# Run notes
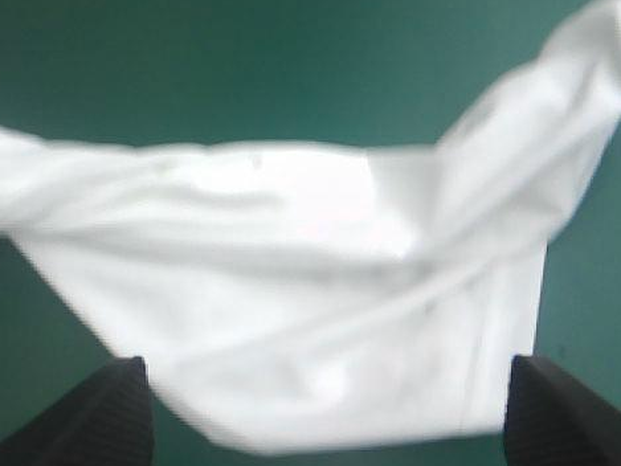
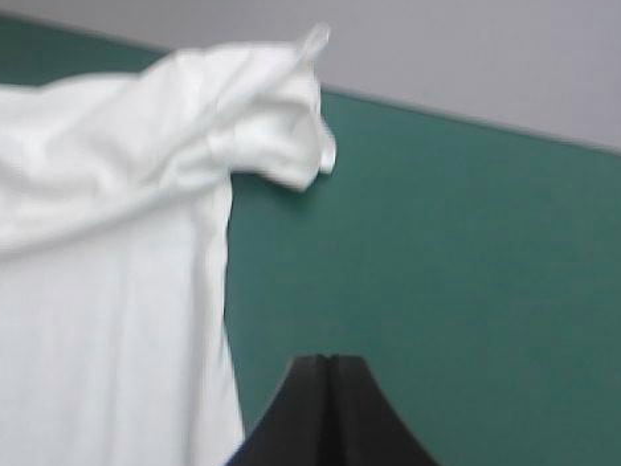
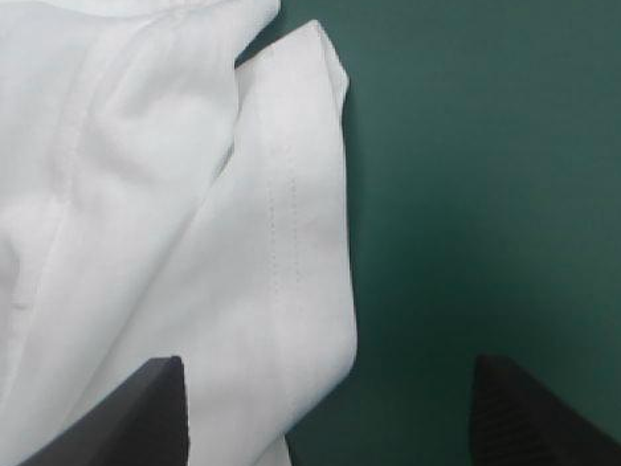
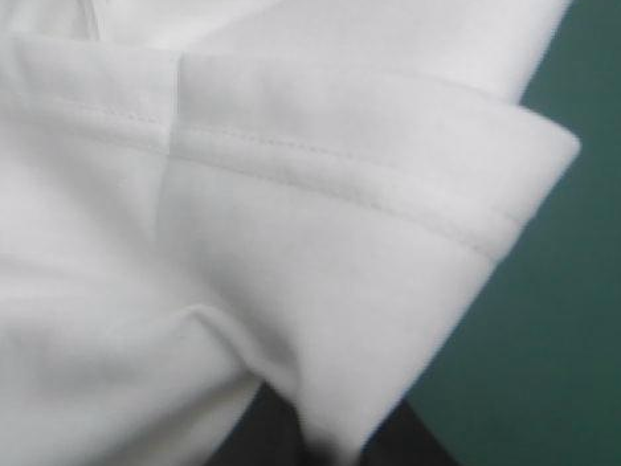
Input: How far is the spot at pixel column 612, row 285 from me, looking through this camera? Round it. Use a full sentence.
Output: The camera depth at the spot at pixel column 612, row 285 is 23 centimetres.
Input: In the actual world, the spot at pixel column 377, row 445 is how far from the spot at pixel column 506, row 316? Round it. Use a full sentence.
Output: In the real scene, the spot at pixel column 377, row 445 and the spot at pixel column 506, row 316 are separated by 15 centimetres, point to point.
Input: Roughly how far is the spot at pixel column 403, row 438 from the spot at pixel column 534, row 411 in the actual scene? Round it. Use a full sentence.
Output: As the crow flies, the spot at pixel column 403, row 438 to the spot at pixel column 534, row 411 is 15 centimetres.
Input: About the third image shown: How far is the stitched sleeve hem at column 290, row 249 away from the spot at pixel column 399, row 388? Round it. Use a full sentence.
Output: The direct distance between the stitched sleeve hem at column 290, row 249 and the spot at pixel column 399, row 388 works out to 5 centimetres.
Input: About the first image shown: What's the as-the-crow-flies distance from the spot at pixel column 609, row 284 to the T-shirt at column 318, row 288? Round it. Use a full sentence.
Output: Taking depth into account, the spot at pixel column 609, row 284 and the T-shirt at column 318, row 288 are 13 centimetres apart.
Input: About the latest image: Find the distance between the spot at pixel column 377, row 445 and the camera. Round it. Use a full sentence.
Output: The z-distance from the camera to the spot at pixel column 377, row 445 is 9 centimetres.
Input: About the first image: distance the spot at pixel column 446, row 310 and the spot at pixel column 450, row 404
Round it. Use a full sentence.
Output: The actual distance between the spot at pixel column 446, row 310 and the spot at pixel column 450, row 404 is close to 4 centimetres.
